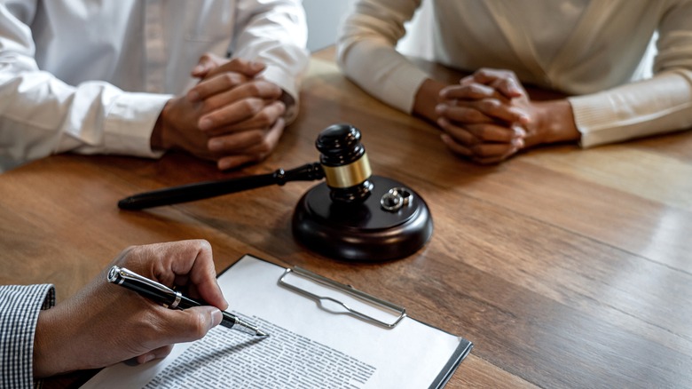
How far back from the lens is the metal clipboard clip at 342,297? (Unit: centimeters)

Roughly 77.2 cm.

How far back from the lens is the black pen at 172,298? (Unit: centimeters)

Roughly 69.4 cm.

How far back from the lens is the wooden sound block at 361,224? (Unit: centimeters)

Roughly 82.1 cm.

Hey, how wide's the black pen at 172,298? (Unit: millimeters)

About 12 mm across.

